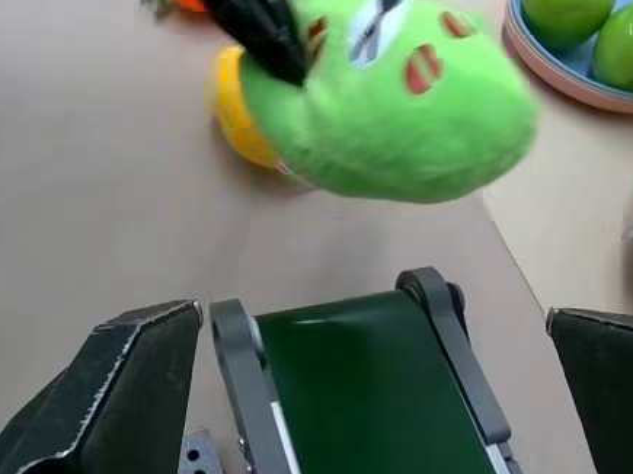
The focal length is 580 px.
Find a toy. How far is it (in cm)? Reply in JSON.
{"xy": [412, 109], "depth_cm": 17.8}
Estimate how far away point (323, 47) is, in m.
0.190
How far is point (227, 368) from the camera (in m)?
0.251
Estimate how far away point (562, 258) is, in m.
0.401
